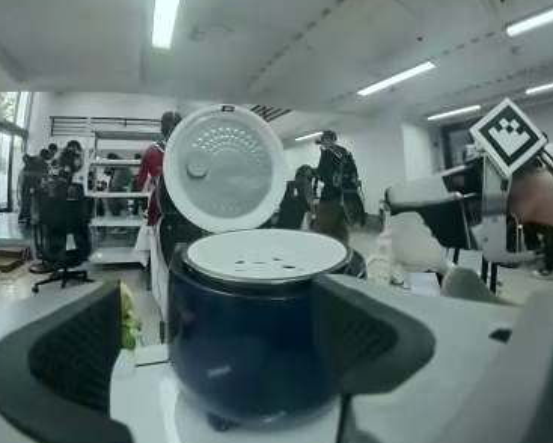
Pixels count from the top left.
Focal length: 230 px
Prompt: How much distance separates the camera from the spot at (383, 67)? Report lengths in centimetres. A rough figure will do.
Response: roughly 307 cm

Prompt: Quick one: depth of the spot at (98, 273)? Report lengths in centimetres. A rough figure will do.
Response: roughly 225 cm

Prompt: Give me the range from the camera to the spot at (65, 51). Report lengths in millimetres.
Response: roughly 1506 mm

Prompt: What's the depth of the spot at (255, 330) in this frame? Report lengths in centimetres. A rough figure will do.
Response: roughly 22 cm

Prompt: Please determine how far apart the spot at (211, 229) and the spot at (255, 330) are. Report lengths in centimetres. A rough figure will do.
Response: roughly 24 cm

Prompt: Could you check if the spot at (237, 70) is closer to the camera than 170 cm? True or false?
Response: false

